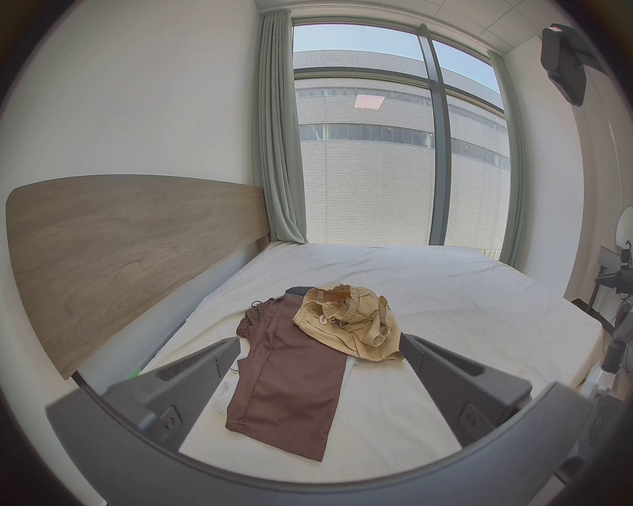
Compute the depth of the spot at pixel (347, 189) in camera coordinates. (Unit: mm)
1463 millimeters.
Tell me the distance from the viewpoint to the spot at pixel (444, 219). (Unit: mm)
1370 millimeters.
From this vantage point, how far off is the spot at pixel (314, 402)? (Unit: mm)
257 millimeters.
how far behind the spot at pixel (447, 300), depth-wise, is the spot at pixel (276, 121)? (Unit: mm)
539 millimeters.
